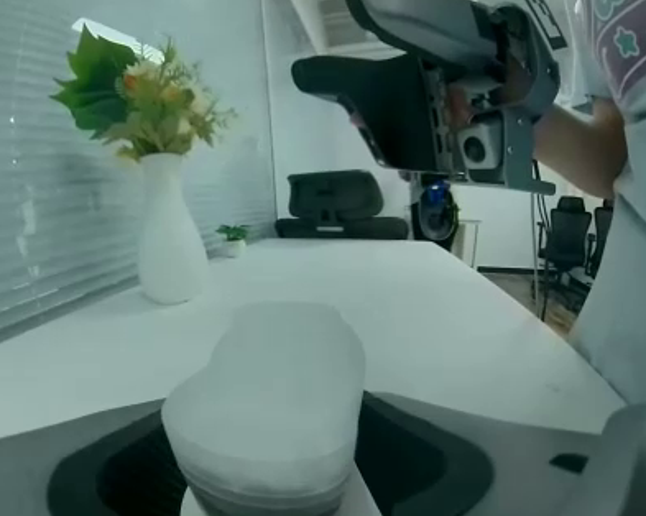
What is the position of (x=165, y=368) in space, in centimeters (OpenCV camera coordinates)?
(-12.3, 8.9, 15.9)

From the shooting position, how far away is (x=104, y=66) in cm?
15.6

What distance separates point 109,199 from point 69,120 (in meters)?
0.146

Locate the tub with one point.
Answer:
(263,511)

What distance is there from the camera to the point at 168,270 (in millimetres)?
274

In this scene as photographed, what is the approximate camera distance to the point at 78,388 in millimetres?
114

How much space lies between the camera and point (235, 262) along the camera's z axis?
0.534 m

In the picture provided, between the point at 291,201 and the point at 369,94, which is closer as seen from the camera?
the point at 369,94

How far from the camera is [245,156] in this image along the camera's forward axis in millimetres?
776

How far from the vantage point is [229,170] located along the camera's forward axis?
0.683 metres

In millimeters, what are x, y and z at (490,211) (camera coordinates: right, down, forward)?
(2086, -587, 2904)

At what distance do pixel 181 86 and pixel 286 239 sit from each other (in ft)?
2.329

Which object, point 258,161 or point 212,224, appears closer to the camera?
point 212,224

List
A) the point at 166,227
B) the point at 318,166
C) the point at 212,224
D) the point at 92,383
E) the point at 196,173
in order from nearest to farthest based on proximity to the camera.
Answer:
the point at 92,383, the point at 166,227, the point at 196,173, the point at 212,224, the point at 318,166

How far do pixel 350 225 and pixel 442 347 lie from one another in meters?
0.649

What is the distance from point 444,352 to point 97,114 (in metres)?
0.408

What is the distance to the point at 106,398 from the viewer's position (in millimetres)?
114

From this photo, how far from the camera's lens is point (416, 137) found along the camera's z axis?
0.180m
